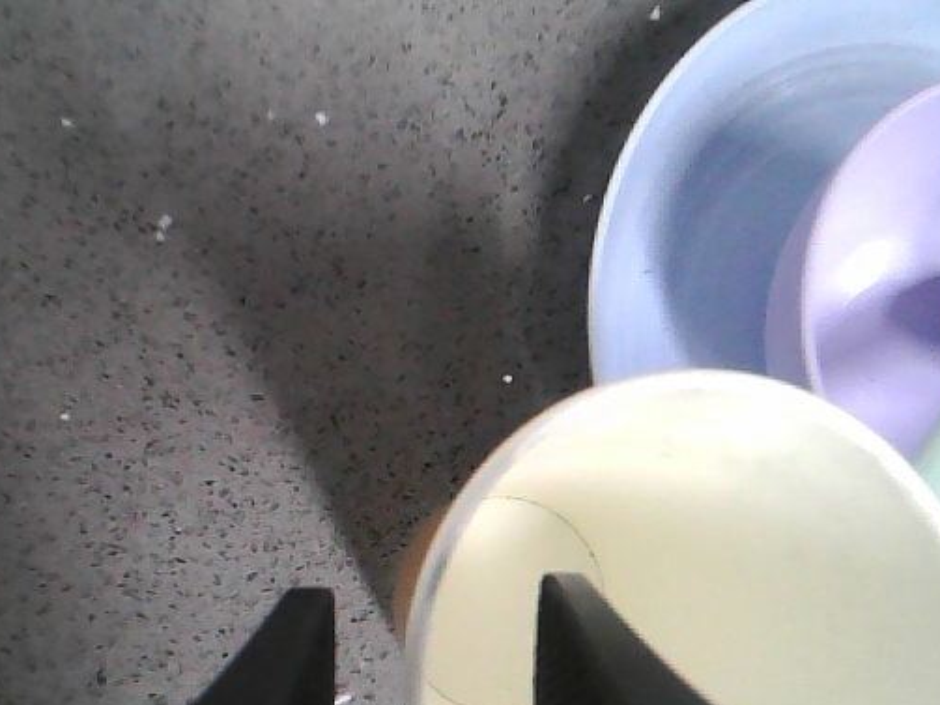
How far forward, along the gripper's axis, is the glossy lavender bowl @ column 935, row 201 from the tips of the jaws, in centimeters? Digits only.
17.8
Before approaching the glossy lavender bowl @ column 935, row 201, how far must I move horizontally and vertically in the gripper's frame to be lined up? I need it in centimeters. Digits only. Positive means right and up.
(15.4, 2.8)
